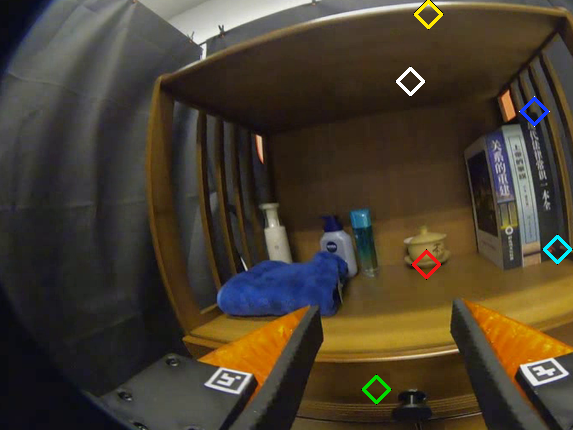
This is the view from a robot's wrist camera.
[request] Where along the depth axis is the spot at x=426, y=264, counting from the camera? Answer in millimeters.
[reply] Estimated at 468 millimeters.
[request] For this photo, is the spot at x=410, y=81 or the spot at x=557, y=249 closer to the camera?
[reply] the spot at x=557, y=249
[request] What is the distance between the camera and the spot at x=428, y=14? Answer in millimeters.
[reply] Approximately 197 millimeters.
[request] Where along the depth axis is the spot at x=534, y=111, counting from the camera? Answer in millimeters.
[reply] It's 277 millimeters away.
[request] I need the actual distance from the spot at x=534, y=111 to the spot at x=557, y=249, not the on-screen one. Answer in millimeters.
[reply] approx 275 millimeters
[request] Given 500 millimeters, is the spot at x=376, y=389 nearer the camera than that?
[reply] yes
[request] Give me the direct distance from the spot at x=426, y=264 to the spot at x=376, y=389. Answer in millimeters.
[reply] Best guess: 328 millimeters.
